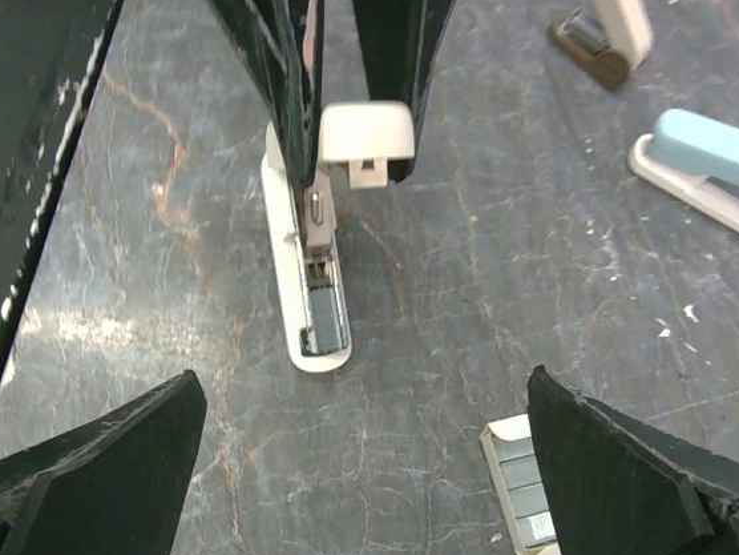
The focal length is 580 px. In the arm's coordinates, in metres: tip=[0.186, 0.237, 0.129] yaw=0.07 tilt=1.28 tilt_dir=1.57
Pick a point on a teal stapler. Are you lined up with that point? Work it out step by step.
Teal stapler: at (710, 163)
Where the gripper would land, going straight down: (298, 452)
Error right in the picture ≈ 0.228 m
Error up in the picture ≈ 0.170 m
Picture right, in the arm's axes = (cos(yaw), sin(yaw)) = (cos(0.07), sin(0.07)) = (0.998, 0.070)
Picture up, in the arm's axes = (-sin(yaw), cos(yaw)) = (-0.070, 0.998)
Move = error right × picture right + error up × picture up = 0.228 × (0.998, 0.070) + 0.170 × (-0.070, 0.998) = (0.216, 0.186) m
Target = tip + move = (0.186, 0.237) + (0.216, 0.186) = (0.402, 0.423) m
Distance to move = √(0.216² + 0.186²) = 0.285 m
Lined up (within 0.02 m)? 0.285 ≥ 0.02, so no
